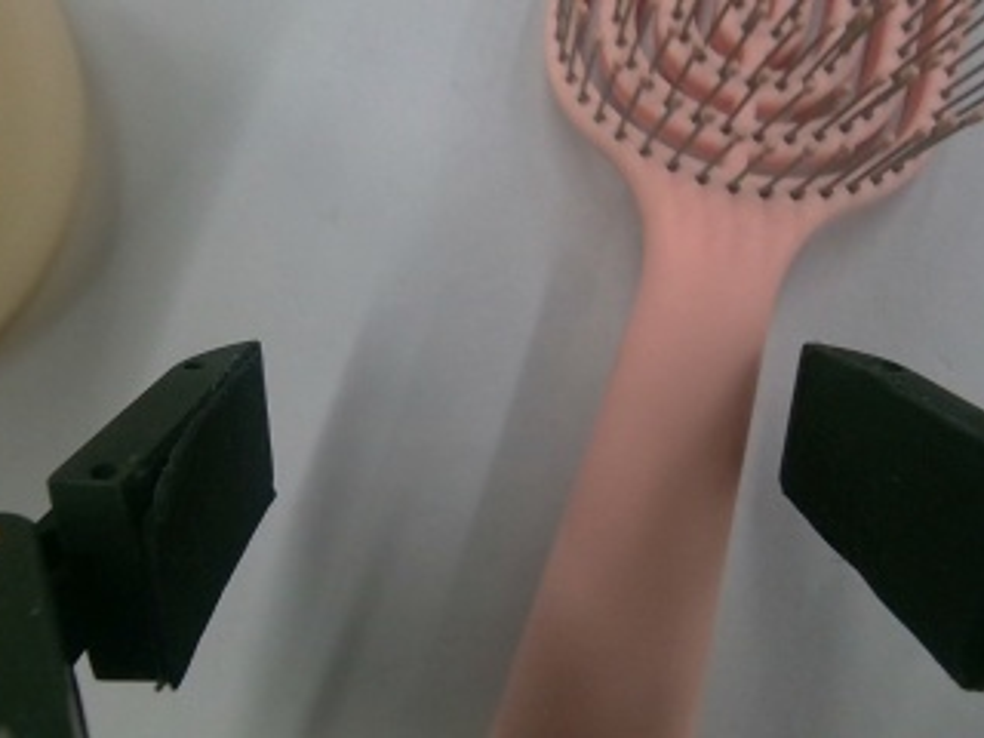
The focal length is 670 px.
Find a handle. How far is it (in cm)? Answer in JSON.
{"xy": [610, 665], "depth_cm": 9.9}
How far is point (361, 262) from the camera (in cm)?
12.9
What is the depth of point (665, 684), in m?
0.099
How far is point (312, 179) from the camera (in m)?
0.131
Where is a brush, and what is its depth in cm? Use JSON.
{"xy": [767, 109], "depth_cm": 10.5}
